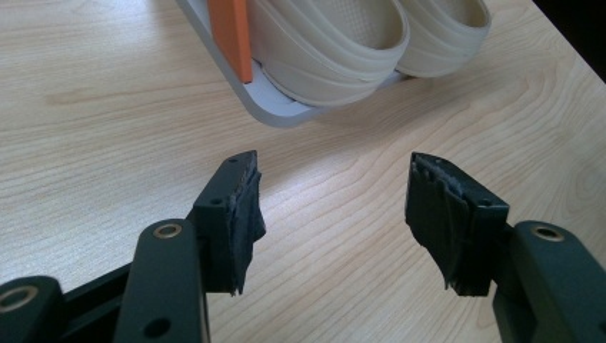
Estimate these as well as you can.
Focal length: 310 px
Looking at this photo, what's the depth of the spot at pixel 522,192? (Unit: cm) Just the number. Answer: 26.8
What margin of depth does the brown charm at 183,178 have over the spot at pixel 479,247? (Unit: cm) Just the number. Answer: brown charm not found
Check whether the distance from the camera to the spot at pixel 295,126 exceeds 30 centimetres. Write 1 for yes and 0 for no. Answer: 0
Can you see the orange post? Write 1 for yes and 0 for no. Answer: 1
